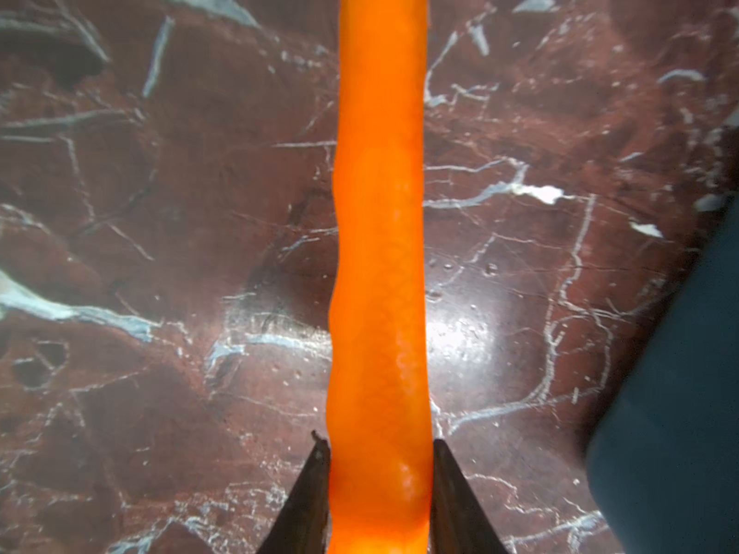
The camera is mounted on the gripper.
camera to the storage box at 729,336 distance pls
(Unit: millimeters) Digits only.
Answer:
103
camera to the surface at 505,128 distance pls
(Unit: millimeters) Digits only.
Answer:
106
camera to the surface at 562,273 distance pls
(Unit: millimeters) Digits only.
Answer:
128
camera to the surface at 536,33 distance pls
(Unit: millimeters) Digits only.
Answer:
98
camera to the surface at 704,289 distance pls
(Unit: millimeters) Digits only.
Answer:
115
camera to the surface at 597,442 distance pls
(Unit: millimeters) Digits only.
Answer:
146
